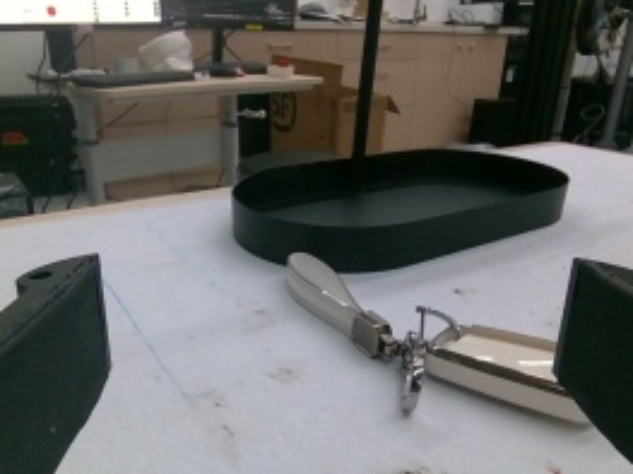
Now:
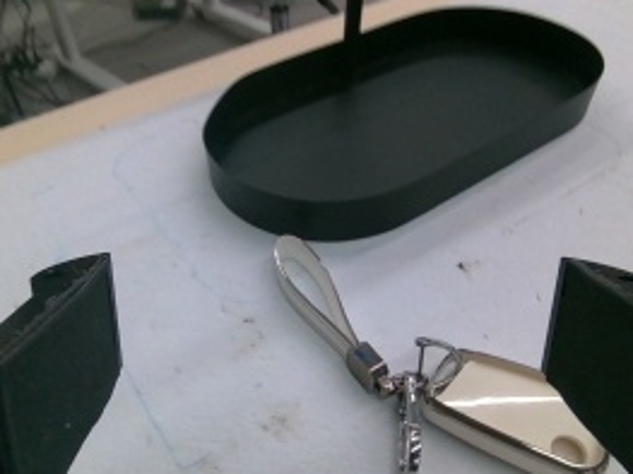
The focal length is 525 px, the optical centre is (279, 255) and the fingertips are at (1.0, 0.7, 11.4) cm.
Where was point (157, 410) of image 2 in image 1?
[168, 359]
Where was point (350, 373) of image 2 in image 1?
[355, 345]
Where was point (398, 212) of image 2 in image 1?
[398, 257]
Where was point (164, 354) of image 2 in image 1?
[179, 328]
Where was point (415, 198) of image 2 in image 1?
[414, 246]
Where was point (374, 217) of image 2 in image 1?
[377, 250]
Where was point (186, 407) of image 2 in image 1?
[196, 359]
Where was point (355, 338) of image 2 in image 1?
[360, 309]
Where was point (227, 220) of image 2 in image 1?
[246, 257]
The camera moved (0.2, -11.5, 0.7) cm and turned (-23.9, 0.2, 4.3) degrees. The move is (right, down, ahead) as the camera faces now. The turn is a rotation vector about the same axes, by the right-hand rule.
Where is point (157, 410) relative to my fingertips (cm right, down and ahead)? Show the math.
In image 1: (168, 359)
Lens distortion: small
Corrected for the turn = (168, 359) rotated by (23.9, -0.2, -4.3) degrees = (166, 145)
Shift in y = 145 - 410 = -265 px
Pixels from centre = 145 - 255 = -110 px
Depth = (focal length × move down - pixels from centre × move ahead) / shift = (525 × (-11.5) - (-110) × 0.7) / (-265) = (-6037.5 - (-77)) / (-265) = -5960.5 / (-265) = 22.5 cm
Right of the camera = (x - centre x) × depth / focal length = (157 - 279) × 22.5 / 525 = -5.2 cm
Down from the camera = (y - centre y) × depth / focal length = (410 - 255) × 22.5 / 525 = 6.6 cm
From the fingertips = (right, down, depth) - fingertips = (-5.2, 6.6, 22.5) - (1.0, 0.7, 11.4) = (-6.2, 5.9, 11.1) cm
Between the fingers? no
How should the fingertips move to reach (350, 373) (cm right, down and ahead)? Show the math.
In image 1: (355, 345)
Lens distortion: small
Corrected for the turn = (355, 345) rotated by (23.9, -0.2, -4.3) degrees = (353, 117)
Shift in y = 117 - 373 = -256 px
Pixels from centre = 117 - 255 = -138 px
Depth = (focal length × move down - pixels from centre × move ahead) / shift = (525 × (-11.5) - (-138) × 0.7) / (-256) = (-6037.5 - (-96.6)) / (-256) = -5940.9 / (-256) = 23.2 cm
Right of the camera = (x - centre x) × depth / focal length = (350 - 279) × 23.2 / 525 = 3.1 cm
Down from the camera = (y - centre y) × depth / focal length = (373 - 255) × 23.2 / 525 = 5.2 cm
From the fingertips = (right, down, depth) - fingertips = (3.1, 5.2, 23.2) - (1.0, 0.7, 11.4) = (2.1, 4.5, 11.8) cm
Between the fingers? no
